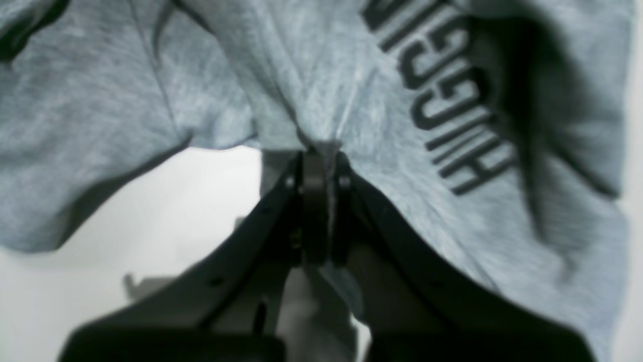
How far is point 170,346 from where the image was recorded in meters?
0.038

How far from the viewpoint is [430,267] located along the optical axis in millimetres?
63

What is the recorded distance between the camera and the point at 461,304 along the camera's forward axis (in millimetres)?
52

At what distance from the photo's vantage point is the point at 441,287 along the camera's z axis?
5.7cm

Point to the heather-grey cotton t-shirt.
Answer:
(125,100)

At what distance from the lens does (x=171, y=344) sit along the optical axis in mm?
38

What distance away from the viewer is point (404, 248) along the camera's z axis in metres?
0.068

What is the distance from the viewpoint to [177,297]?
0.172 ft

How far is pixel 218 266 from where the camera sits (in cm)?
6.2
